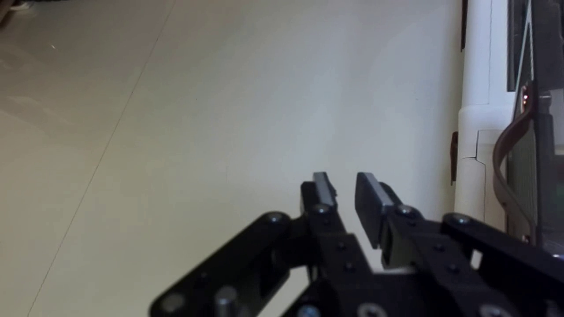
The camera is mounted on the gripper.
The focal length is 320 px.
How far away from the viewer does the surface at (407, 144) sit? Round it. 64 centimetres
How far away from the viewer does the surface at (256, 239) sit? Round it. 11 centimetres
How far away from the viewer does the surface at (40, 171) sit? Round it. 102 centimetres
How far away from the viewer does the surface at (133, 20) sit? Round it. 120 centimetres
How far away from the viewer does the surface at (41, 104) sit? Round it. 118 centimetres
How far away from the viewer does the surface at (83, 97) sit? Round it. 110 centimetres
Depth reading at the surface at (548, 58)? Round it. 34 centimetres
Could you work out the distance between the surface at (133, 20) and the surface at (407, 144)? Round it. 109 centimetres
